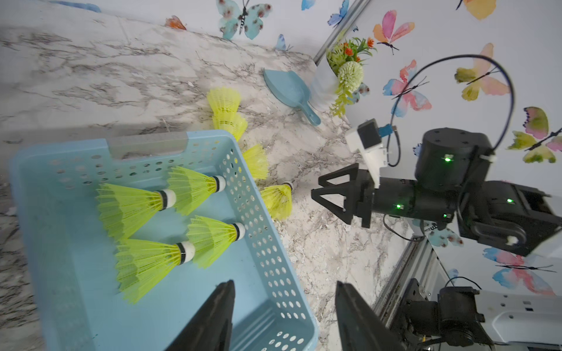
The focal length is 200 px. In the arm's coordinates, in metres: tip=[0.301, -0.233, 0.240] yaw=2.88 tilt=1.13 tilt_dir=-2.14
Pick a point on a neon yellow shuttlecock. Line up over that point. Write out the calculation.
Neon yellow shuttlecock: pixel (211, 235)
Spot straight below the gripper: (190, 304)
Gap right in the picture ≈ 0.002 m
Gap up in the picture ≈ 0.073 m
Picture right, in the arm's axes = (cos(yaw), sin(yaw)) = (cos(2.88), sin(2.88)) = (-0.966, 0.259)
Picture up, in the arm's axes = (-sin(yaw), cos(yaw)) = (-0.259, -0.966)
Move = gap right * picture right + gap up * picture up = 0.002 * (-0.966, 0.259) + 0.073 * (-0.259, -0.966) = (-0.021, -0.070) m
Target = tip + move = (0.301, -0.233) + (-0.021, -0.070) = (0.280, -0.303) m
Length of the move = sqrt((-0.021)^2 + (-0.070)^2) = 0.073 m
Lined up to begin with (within 0.02 m)? 0.073 >= 0.02, so no
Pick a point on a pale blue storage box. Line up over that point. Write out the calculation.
Pale blue storage box: pixel (88, 319)
Spot straight below the gripper: (190, 304)
Gap right in the picture ≈ -0.097 m
Gap up in the picture ≈ -0.014 m
Picture right, in the arm's axes = (cos(yaw), sin(yaw)) = (cos(2.88), sin(2.88)) = (-0.966, 0.259)
Picture up, in the arm's axes = (-sin(yaw), cos(yaw)) = (-0.259, -0.966)
Move = gap right * picture right + gap up * picture up = -0.097 * (-0.966, 0.259) + (-0.014) * (-0.259, -0.966) = (0.097, -0.012) m
Target = tip + move = (0.301, -0.233) + (0.097, -0.012) = (0.398, -0.245) m
Length of the move = sqrt(0.097^2 + (-0.012)^2) = 0.098 m
Lined up to begin with (within 0.02 m)? 0.098 >= 0.02, so no
